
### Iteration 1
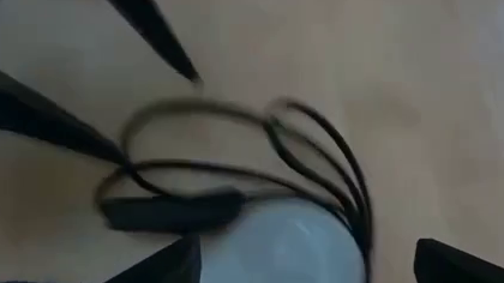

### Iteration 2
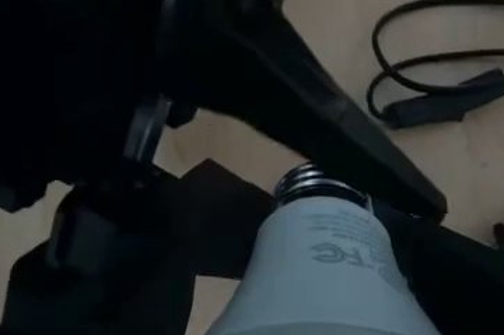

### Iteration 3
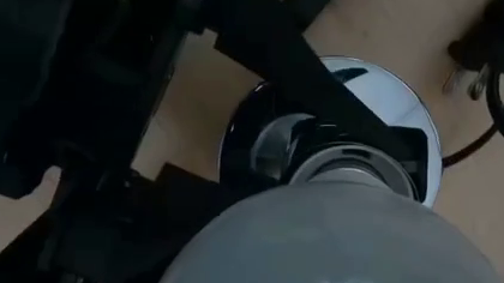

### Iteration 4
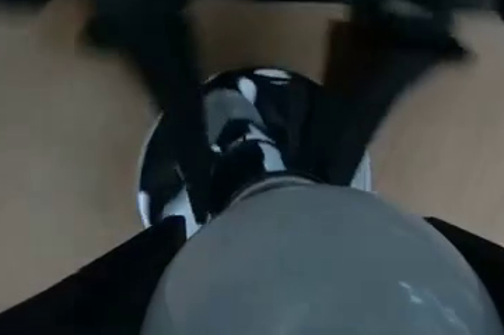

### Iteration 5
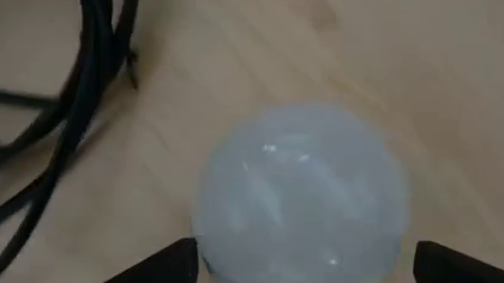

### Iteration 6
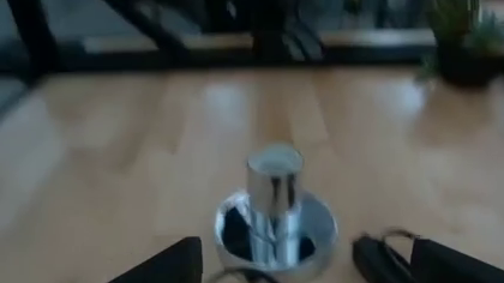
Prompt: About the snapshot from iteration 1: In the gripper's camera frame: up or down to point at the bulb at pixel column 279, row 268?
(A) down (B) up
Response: (A) down

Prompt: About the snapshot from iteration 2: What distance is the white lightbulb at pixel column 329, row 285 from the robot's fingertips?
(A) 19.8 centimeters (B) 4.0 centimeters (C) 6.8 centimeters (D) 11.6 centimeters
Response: (B) 4.0 centimeters

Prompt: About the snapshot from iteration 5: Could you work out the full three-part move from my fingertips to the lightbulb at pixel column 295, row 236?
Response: 0.3 centimeters to the left, 0.4 centimeters up and 0.0 centimeters back

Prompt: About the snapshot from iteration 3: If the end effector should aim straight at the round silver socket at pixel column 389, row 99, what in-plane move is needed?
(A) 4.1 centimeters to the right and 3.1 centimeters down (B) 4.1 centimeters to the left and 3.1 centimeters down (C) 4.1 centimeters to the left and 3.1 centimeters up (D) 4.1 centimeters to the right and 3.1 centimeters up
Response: (D) 4.1 centimeters to the right and 3.1 centimeters up

